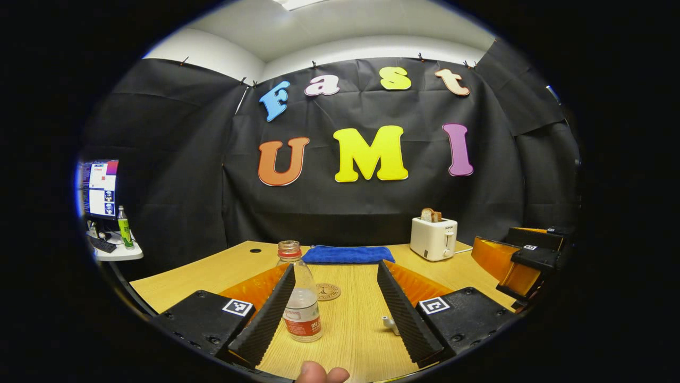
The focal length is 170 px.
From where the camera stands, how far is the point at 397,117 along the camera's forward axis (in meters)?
0.716

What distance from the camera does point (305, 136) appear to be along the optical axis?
0.818m

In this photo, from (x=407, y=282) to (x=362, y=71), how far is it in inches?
45.78

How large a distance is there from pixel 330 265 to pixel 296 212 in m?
0.336

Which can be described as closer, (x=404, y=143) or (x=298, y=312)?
(x=298, y=312)

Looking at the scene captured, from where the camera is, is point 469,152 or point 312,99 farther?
point 312,99

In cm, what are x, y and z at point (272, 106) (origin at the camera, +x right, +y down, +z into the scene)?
(-43.4, -66.5, 90.9)

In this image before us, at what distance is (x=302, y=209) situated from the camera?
750 millimetres

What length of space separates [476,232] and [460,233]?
0.288 feet

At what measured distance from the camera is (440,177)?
0.644 m

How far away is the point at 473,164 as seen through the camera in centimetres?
60.6

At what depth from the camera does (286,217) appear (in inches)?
29.85

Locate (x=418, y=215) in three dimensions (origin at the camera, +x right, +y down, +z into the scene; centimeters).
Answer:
(34.3, 9.7, 66.8)

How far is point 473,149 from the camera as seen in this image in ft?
1.985

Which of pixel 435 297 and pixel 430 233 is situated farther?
pixel 430 233

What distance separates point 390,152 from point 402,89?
1.523 ft

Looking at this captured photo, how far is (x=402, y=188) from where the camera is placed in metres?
0.682

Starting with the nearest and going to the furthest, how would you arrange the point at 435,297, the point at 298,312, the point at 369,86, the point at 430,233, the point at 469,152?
the point at 435,297 → the point at 298,312 → the point at 430,233 → the point at 469,152 → the point at 369,86

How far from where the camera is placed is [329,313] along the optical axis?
262mm

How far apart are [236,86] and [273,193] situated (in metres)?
1.055

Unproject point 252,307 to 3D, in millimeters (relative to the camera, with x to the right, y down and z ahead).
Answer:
(-46, 68, 63)

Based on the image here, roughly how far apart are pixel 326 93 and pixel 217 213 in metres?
0.985

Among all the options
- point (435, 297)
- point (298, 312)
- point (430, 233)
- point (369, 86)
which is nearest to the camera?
point (435, 297)
